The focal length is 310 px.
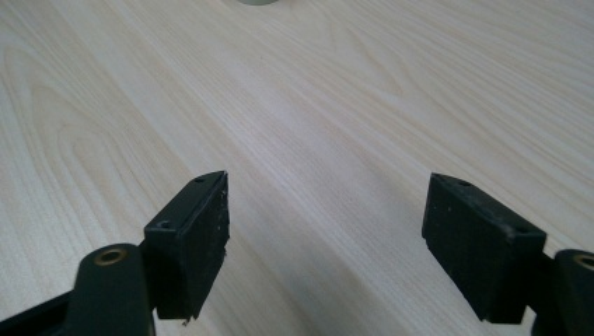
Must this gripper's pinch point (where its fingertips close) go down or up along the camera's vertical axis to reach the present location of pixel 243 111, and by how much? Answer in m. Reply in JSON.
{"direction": "up", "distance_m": 0.040}

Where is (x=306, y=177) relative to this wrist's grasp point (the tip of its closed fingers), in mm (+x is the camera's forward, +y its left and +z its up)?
(48, 4, 2)

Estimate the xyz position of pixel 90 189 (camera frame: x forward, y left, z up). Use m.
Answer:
(0.150, 0.102, -0.011)

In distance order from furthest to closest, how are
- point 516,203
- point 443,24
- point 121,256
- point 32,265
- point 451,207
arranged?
point 443,24 > point 516,203 > point 32,265 > point 451,207 > point 121,256

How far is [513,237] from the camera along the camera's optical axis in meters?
0.066

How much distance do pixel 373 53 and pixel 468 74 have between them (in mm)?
65

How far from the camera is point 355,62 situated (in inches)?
7.98

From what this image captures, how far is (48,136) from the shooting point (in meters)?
0.163

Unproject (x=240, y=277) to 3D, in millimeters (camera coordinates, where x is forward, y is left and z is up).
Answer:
(135, 25, -49)

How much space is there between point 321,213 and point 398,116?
7.8cm

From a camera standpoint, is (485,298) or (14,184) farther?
(14,184)

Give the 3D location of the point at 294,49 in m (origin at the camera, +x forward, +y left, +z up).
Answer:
(0.205, 0.001, 0.080)

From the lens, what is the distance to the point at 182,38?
205 mm

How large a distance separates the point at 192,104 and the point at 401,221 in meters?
0.133

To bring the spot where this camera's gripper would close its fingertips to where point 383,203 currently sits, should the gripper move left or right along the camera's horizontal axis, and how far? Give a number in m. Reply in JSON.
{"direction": "right", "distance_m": 0.035}

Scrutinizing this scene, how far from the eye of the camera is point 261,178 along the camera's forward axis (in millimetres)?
158

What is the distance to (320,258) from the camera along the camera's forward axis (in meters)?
0.140

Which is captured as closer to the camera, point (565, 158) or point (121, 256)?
point (121, 256)

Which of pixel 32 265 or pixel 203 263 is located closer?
pixel 203 263

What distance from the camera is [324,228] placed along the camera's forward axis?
0.147m

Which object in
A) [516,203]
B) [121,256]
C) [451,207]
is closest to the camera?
[121,256]

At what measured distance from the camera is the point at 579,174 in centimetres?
16.9

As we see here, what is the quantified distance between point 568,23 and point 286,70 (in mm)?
224

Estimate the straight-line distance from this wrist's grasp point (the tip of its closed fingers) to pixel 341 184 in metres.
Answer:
0.049

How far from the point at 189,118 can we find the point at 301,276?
0.350 feet

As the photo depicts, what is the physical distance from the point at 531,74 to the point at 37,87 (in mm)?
314

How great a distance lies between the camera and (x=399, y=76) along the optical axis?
198 mm
